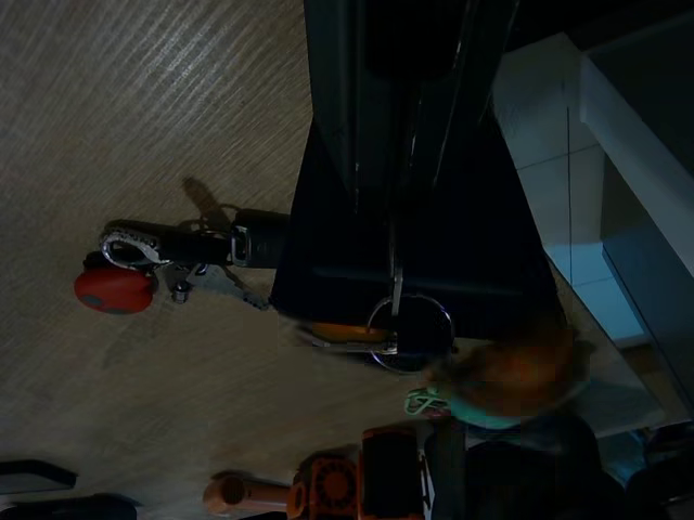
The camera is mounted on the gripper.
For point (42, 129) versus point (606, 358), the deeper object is point (606, 358).
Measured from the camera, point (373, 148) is 7.1 centimetres away.
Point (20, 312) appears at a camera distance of 26.6 centimetres.
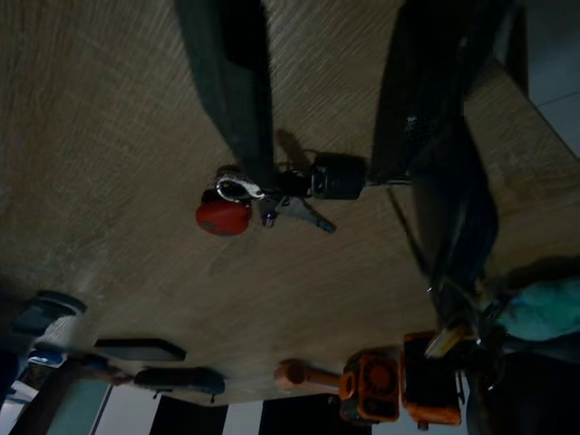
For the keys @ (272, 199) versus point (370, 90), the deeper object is the keys @ (272, 199).
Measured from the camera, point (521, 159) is 20.5 centimetres away.
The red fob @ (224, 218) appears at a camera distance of 26.1 centimetres.
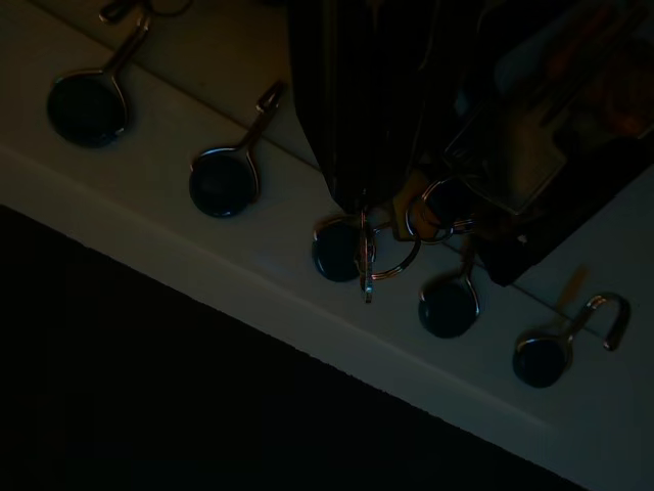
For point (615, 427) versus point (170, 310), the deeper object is point (615, 427).
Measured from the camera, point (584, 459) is 17.5 centimetres away.
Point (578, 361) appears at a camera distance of 16.5 centimetres.
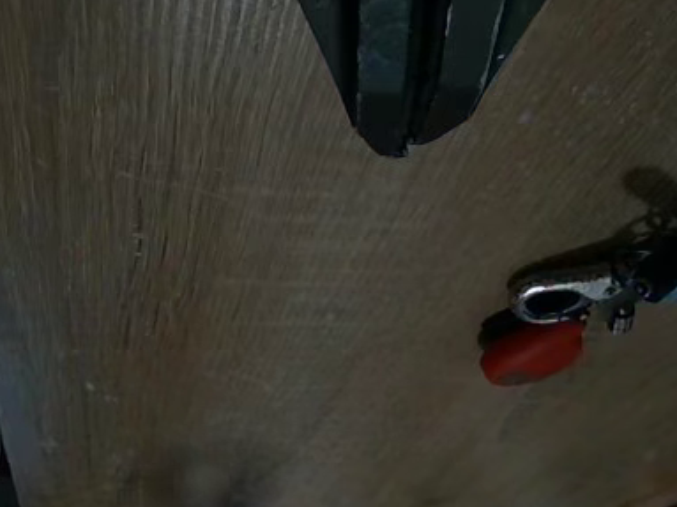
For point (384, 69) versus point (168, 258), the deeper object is point (168, 258).
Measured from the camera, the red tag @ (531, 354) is 25.7 centimetres away.
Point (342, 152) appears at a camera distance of 17.3 centimetres.
